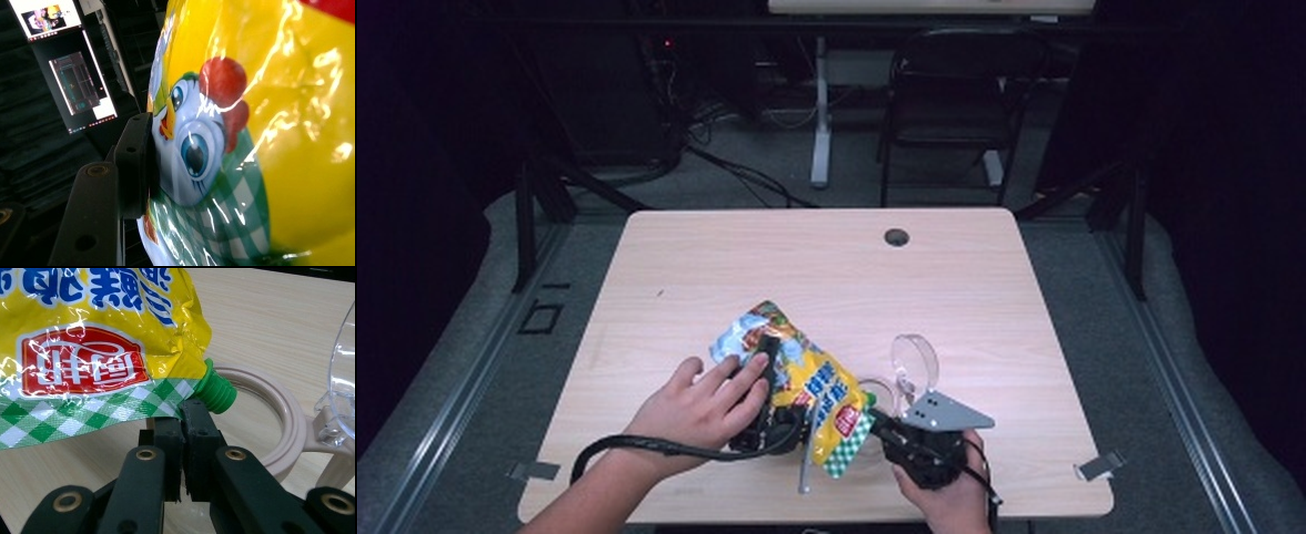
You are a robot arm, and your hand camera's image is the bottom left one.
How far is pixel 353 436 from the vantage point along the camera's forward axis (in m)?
0.093

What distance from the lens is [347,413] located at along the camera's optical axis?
103 mm

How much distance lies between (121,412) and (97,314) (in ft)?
0.115

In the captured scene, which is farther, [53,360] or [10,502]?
[10,502]

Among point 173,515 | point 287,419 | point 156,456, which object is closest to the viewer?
point 156,456

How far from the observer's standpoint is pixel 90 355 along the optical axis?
0.265 feet

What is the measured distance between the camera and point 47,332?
7.6 centimetres

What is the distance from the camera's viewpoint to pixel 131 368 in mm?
86

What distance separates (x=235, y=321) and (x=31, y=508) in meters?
0.349

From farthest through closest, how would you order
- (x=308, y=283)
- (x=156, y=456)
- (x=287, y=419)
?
(x=308, y=283)
(x=287, y=419)
(x=156, y=456)

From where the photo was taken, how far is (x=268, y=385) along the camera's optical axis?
13.5cm

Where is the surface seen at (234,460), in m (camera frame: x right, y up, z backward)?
(0.016, -0.017, -0.070)

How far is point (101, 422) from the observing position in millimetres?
79

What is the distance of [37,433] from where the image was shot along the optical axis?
71mm

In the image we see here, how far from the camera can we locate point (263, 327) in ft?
1.183

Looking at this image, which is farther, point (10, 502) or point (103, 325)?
point (10, 502)

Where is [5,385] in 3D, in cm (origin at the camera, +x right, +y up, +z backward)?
(-5.2, 0.5, -6.9)

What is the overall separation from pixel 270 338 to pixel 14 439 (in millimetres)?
337

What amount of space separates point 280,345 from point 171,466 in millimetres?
297

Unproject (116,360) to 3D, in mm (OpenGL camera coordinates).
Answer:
(-22, 14, -84)

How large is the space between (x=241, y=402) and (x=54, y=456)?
192 mm

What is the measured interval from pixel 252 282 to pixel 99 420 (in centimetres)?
49.7
